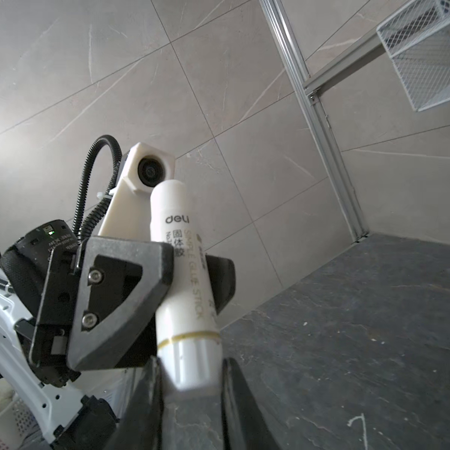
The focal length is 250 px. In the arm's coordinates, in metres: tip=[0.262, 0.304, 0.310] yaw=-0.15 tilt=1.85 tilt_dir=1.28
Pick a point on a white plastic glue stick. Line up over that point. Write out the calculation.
White plastic glue stick: at (186, 329)
Going straight down, the gripper lands at: (191, 369)
Gap right in the image ≈ 0.007 m
Gap up in the image ≈ -0.005 m (as if seen from straight overhead; perspective puts the point's pixel above the landing spot)
Image right, in the arm's axes = (cos(yaw), sin(yaw)) = (cos(-0.15), sin(-0.15)) = (0.989, -0.149)
Image up, in the arm's axes = (-sin(yaw), cos(yaw)) = (0.149, 0.989)
Move = gap right × image right + gap up × image up = 0.007 × (0.989, -0.149) + (-0.005) × (0.149, 0.989) = (0.006, -0.006) m
Goal = tip + move = (0.262, 0.304) + (0.006, -0.006) = (0.268, 0.298) m
Length of the move = √(0.006² + (-0.006)²) = 0.008 m
Lined up before the move (within 0.02 m)? 0.008 < 0.02, so yes
